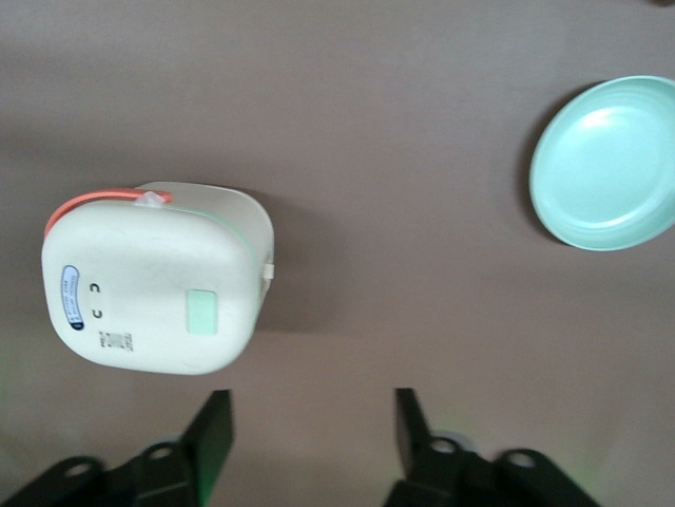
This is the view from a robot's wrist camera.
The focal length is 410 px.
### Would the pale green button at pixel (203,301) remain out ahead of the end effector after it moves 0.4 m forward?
no

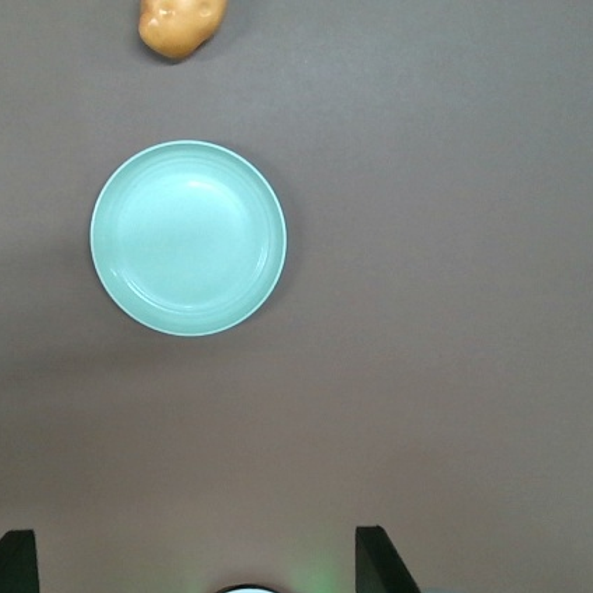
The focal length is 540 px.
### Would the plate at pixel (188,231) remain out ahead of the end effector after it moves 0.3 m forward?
yes

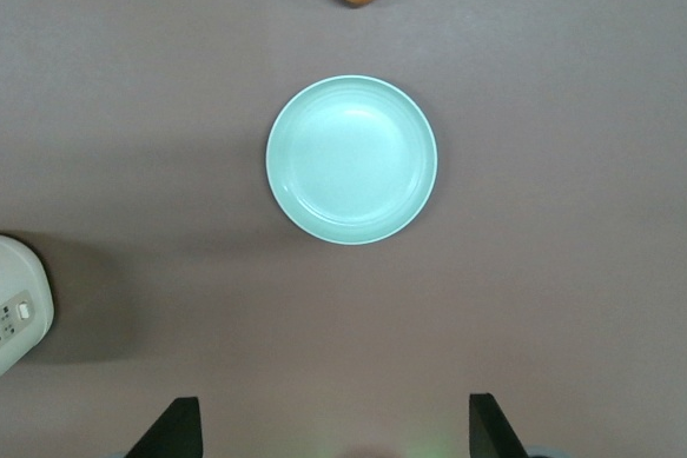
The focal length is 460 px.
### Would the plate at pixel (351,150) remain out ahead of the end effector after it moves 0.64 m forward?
no

